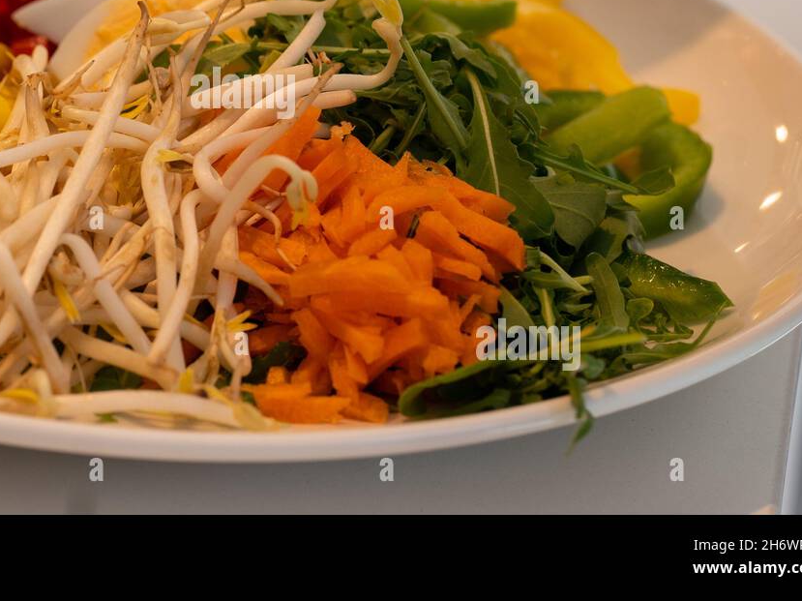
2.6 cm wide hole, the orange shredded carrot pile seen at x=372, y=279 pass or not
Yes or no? no
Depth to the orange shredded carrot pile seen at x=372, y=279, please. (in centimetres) 35.7 cm
